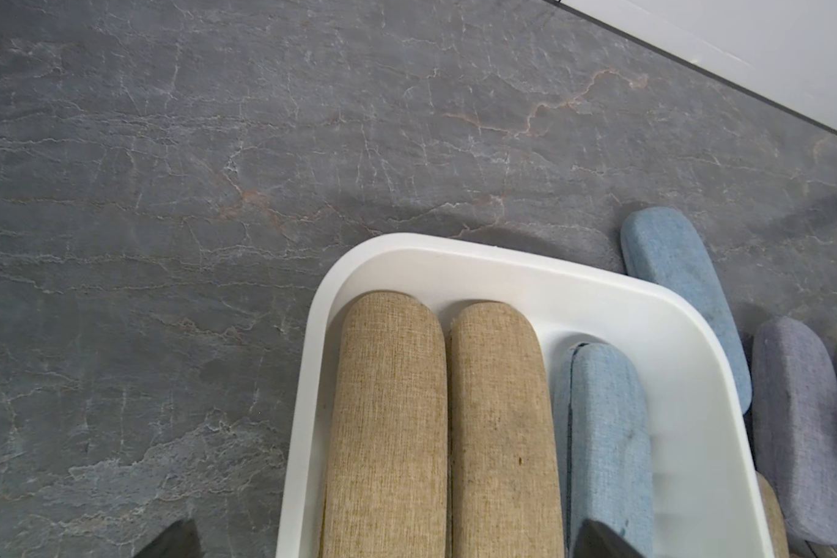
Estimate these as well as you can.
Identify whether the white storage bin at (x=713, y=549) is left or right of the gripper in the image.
right
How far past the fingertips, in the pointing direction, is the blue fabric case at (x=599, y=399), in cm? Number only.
13.4
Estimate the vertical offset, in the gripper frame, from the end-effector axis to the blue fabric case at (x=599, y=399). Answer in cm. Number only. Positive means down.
7.3
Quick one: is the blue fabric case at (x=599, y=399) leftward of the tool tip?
no
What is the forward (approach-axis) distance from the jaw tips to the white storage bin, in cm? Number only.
8.4
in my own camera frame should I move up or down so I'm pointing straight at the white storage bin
down
